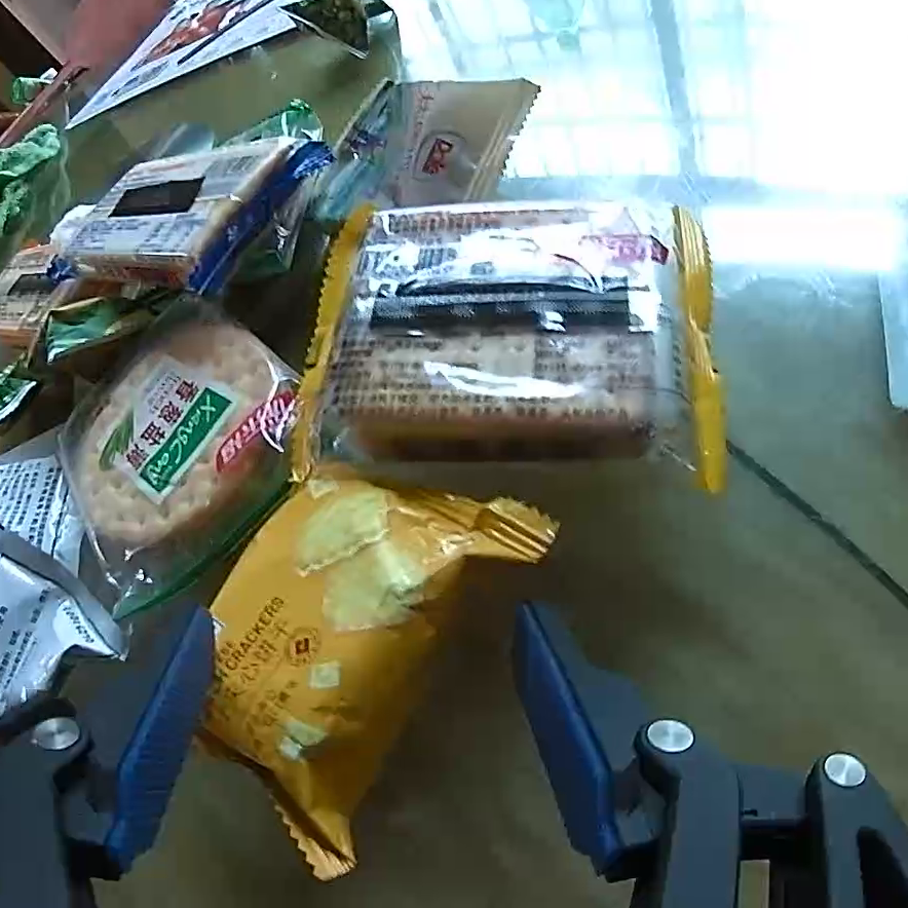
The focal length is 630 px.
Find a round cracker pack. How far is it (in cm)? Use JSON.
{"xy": [174, 456], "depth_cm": 17.3}
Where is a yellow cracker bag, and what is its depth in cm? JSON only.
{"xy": [328, 609], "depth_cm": 11.9}
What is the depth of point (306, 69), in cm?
31.3
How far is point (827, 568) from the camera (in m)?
0.122
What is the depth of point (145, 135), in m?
0.371
